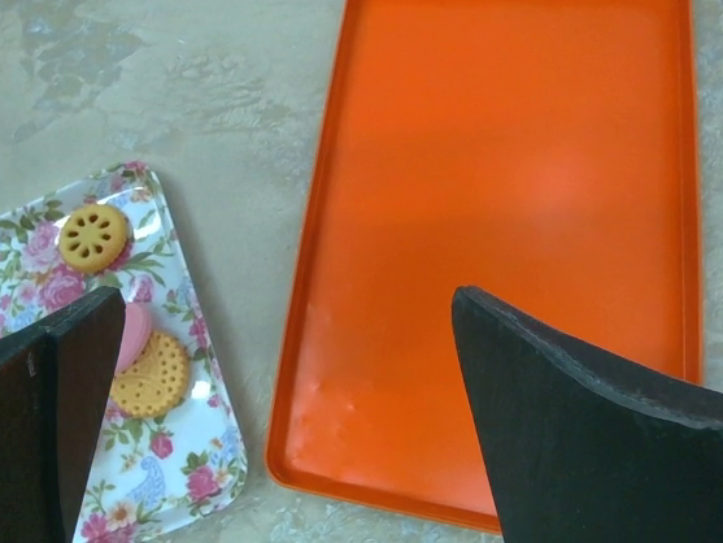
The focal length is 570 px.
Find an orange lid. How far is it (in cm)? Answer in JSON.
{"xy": [510, 207], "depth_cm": 31.4}
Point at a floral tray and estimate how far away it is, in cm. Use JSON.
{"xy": [173, 465], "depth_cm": 30.4}
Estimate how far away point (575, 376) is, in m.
0.086
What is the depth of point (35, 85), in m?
0.409
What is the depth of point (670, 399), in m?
0.074
